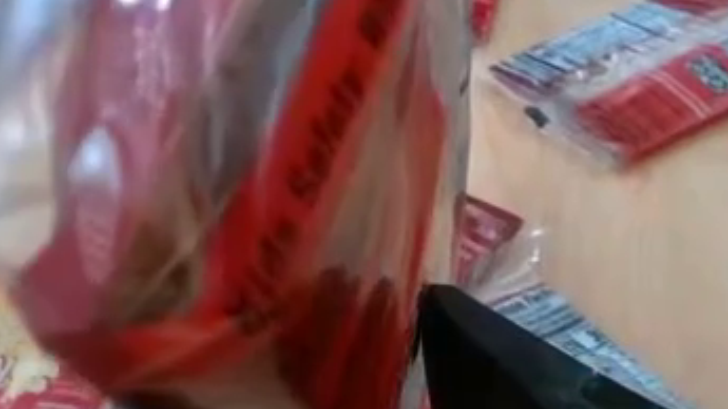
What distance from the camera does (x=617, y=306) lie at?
0.27 m

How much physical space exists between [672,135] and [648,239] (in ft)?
0.22

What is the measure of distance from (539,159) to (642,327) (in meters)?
0.11

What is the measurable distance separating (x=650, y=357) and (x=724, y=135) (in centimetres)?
13.9

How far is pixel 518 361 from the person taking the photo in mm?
79

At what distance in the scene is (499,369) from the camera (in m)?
0.08

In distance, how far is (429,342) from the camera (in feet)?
0.34

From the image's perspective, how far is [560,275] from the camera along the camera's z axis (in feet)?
0.93

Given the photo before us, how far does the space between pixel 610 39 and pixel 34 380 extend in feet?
1.12

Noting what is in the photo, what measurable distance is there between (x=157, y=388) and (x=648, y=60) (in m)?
0.37

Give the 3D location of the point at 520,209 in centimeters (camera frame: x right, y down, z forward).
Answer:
(6.9, 0.2, 31.4)

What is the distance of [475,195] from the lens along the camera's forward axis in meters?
0.33

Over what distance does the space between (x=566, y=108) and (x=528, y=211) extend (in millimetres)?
72

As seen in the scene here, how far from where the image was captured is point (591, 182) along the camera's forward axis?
12.69 inches

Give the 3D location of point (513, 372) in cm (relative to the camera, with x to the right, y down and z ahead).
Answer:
(1.6, 1.8, 7.6)

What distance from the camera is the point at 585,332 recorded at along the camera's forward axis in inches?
9.59

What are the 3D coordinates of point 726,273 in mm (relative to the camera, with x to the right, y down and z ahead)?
(138, 26, 274)

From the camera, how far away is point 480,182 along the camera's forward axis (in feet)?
1.09
